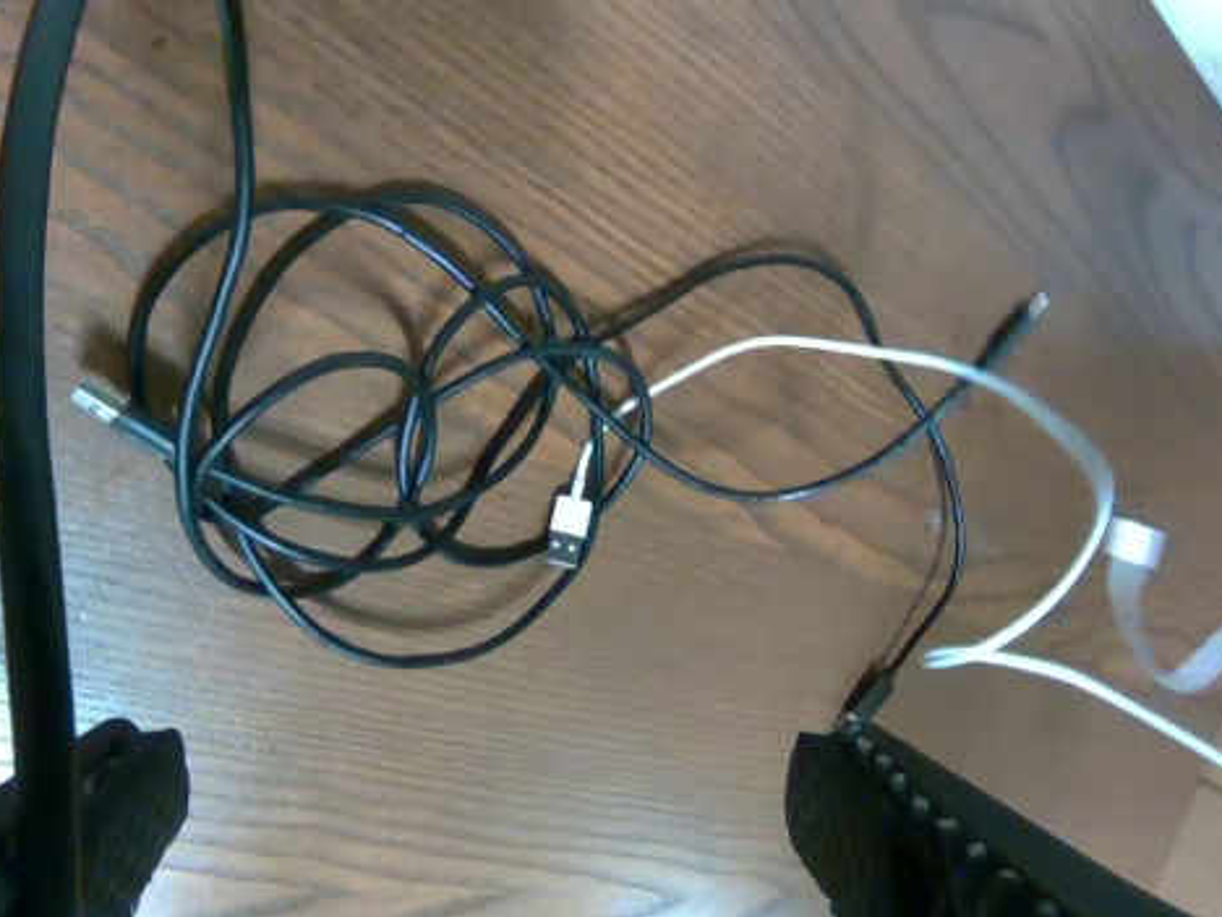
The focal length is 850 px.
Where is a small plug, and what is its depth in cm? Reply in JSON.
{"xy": [570, 521], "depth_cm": 33.2}
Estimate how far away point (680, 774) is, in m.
0.403
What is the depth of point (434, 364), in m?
0.290
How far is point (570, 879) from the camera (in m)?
0.383
